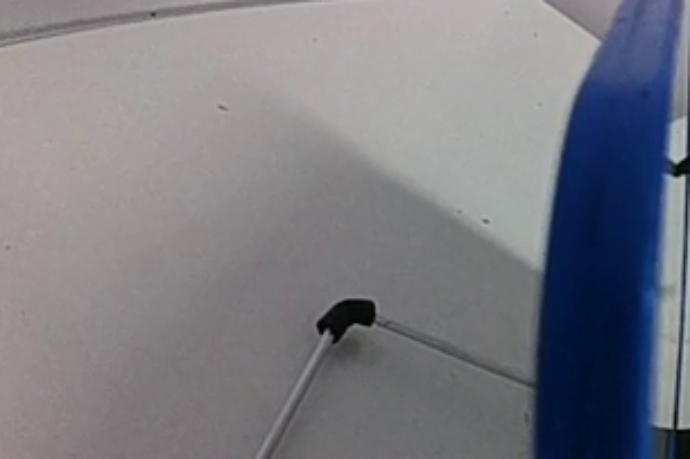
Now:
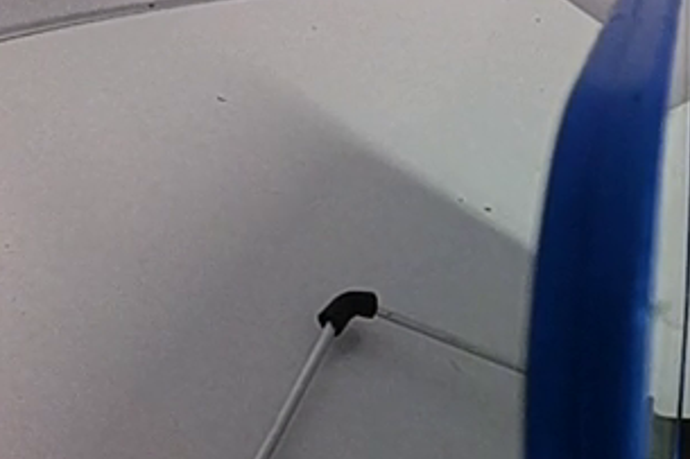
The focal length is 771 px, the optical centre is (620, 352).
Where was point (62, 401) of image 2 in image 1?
[60, 401]
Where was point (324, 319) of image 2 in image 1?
[323, 327]
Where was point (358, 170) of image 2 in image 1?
[357, 180]
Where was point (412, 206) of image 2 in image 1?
[411, 217]
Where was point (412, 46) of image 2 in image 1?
[412, 59]
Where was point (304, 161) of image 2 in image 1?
[303, 170]
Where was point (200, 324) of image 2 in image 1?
[199, 328]
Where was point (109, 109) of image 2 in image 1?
[111, 115]
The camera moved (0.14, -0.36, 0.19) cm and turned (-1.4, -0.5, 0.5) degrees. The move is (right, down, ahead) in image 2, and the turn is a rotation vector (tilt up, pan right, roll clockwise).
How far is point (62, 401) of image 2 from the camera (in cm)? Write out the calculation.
Match in image 1: (60, 401)
Lens distortion: too large to triangulate
Depth ~ 20.9 cm
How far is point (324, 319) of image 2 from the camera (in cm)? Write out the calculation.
Match in image 1: (323, 327)
Lens distortion: too large to triangulate
Depth ~ 29.4 cm
